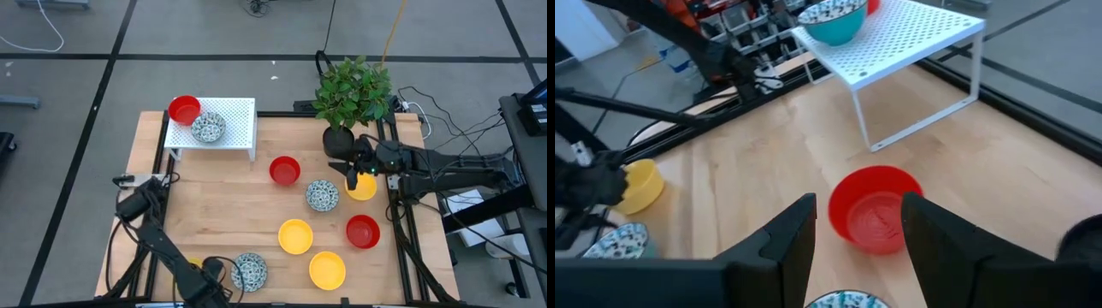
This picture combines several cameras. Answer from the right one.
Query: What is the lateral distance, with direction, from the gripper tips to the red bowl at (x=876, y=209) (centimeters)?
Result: right by 5.2 centimeters
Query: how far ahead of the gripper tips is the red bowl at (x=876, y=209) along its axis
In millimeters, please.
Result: 235 millimeters
